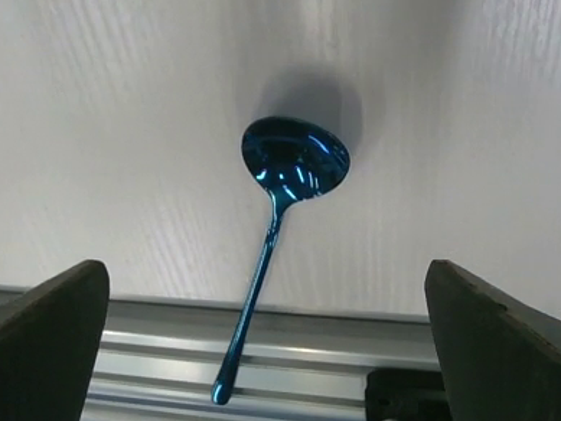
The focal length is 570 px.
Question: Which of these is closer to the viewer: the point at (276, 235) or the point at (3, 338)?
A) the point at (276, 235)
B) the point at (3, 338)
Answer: B

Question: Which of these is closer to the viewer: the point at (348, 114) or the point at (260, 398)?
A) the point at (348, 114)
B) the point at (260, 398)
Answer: A

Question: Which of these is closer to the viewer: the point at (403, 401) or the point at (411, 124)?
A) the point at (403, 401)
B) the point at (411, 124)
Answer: B

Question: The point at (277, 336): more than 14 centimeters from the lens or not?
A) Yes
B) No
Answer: A

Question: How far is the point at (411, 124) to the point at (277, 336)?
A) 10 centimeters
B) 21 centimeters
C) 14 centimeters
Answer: C

